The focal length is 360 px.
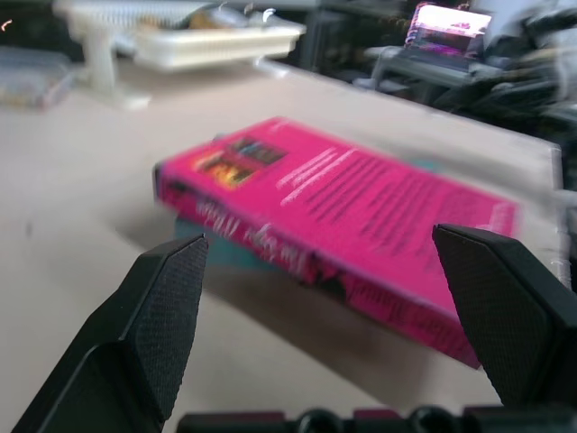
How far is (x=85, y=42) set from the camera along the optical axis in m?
0.517

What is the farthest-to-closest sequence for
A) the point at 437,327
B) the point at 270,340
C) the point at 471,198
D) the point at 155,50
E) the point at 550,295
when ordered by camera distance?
the point at 155,50, the point at 471,198, the point at 270,340, the point at 437,327, the point at 550,295

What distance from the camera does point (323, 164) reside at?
287 millimetres

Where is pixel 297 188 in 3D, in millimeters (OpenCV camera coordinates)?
(7, -21, 249)

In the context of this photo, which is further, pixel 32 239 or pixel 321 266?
pixel 32 239

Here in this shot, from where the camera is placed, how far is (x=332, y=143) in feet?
1.068

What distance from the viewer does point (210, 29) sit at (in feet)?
2.041

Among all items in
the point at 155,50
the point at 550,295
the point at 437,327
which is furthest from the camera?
the point at 155,50

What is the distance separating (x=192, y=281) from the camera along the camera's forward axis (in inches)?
3.69

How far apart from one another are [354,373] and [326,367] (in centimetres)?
1.6

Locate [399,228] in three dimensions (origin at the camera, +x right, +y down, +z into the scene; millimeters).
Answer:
(72, 7, 229)

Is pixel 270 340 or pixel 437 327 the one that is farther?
pixel 270 340

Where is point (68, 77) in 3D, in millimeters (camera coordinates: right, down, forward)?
(-329, -211, 526)

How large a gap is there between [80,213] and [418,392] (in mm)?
268

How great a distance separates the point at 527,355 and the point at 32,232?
295 mm

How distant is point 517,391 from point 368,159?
0.845 ft

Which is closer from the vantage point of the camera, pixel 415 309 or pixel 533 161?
pixel 415 309

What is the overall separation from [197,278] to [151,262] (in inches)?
0.90

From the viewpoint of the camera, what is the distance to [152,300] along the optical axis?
0.225ft

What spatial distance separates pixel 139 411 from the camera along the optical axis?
6.6 cm

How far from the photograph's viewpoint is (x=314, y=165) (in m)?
0.283

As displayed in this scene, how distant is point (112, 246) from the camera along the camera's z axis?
25.4 cm
